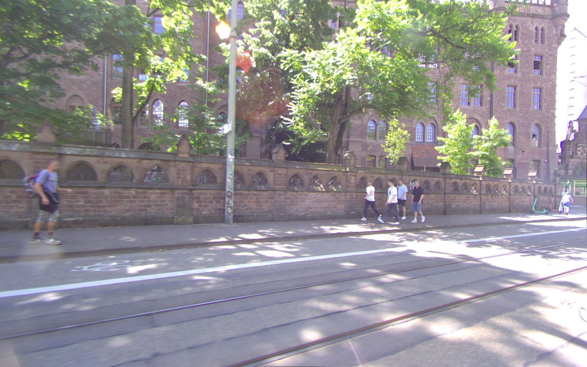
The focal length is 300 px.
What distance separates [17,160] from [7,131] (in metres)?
5.76

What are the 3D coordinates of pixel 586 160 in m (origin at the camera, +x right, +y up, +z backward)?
(39.33, 3.34, -40.67)

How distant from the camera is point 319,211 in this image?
12.6m

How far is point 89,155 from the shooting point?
8.53m

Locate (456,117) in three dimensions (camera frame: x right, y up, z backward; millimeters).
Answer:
(9624, 3936, -18023)

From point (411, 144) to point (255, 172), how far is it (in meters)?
24.4

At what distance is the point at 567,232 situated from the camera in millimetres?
11276

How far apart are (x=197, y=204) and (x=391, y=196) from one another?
24.7ft

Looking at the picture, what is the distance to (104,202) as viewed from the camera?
8725mm

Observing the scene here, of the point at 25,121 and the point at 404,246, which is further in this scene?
the point at 25,121

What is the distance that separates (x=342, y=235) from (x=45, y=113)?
10.3m

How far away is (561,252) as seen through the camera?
736cm

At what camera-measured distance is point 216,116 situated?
490 inches

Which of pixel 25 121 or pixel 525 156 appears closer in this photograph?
pixel 25 121

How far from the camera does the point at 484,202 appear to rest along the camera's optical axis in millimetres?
18989

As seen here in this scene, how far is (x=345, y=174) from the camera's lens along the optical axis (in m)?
13.2

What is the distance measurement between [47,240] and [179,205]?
11.5 ft

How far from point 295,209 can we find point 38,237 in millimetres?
7818

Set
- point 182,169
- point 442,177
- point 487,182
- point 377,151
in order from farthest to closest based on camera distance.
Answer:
point 377,151
point 487,182
point 442,177
point 182,169

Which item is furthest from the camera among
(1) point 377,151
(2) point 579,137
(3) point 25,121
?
(2) point 579,137

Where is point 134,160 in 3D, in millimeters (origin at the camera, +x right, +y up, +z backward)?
(-4889, 745, -9122)

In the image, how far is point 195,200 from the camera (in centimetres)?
1002
